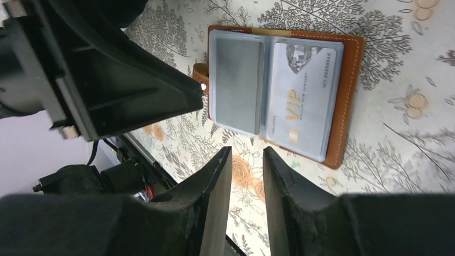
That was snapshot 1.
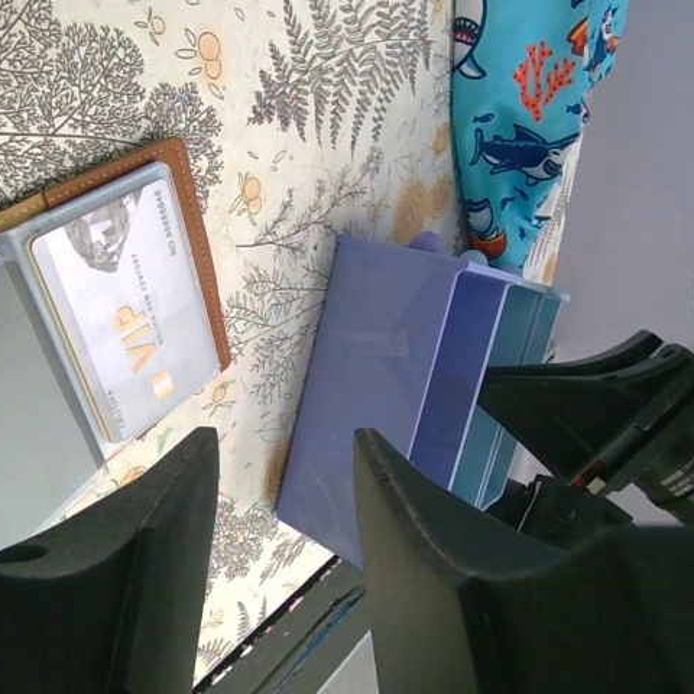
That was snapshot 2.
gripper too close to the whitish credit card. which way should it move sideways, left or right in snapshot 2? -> right
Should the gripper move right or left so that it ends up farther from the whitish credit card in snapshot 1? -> left
